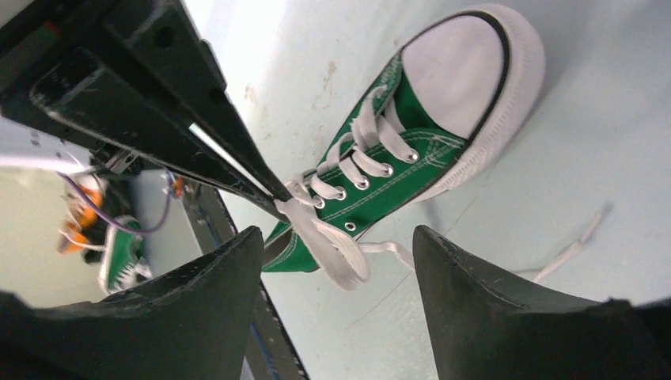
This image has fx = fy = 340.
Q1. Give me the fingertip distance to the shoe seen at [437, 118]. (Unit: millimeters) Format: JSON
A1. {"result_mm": 85}

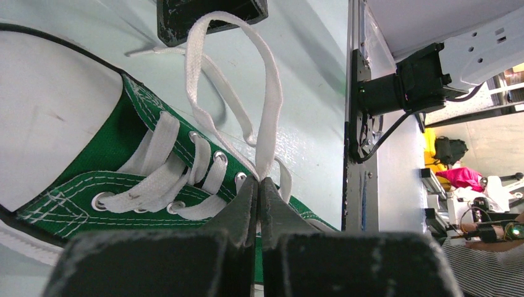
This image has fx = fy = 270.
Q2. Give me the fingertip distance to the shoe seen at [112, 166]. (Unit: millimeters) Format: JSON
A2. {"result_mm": 73}

